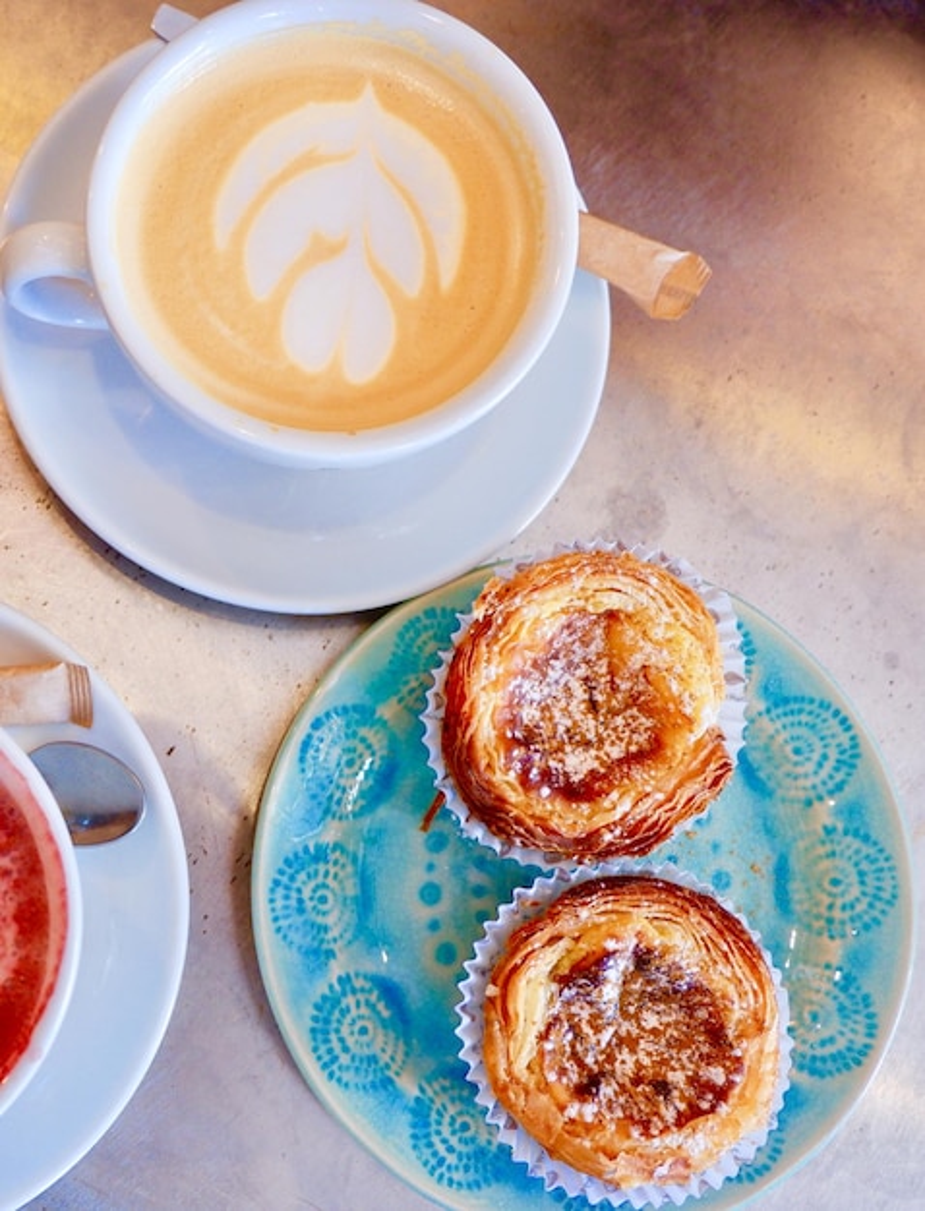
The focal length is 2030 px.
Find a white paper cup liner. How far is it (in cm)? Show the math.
Position in the image: (513, 1130)
Edge pixels: (506, 906), (687, 1196)
Apparent size = sqrt((687 - 506)^2 + (1196 - 906)^2) = 342 px
True size ≈ 8.4 cm
Distance from the camera = focal length * true size / apparent size = 2030 * 8.4 / 342 = 49.9 cm
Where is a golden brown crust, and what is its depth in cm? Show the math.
Position in the image: (635, 1030)
Edge pixels: (577, 886), (689, 1177)
Apparent size = sqrt((689 - 577)^2 + (1177 - 886)^2) = 312 px
True size ≈ 7.6 cm
Distance from the camera = focal length * true size / apparent size = 2030 * 7.6 / 312 = 49.4 cm
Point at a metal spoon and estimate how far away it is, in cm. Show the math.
Position in the image: (91, 790)
Edge pixels: (45, 745), (130, 830)
Apparent size = sqrt((130 - 45)^2 + (830 - 745)^2) = 120 px
True size ≈ 2.8 cm
Distance from the camera = focal length * true size / apparent size = 2030 * 2.8 / 120 = 47.4 cm
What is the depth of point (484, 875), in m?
0.519
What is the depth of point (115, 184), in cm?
45.2
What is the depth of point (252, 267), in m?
0.458
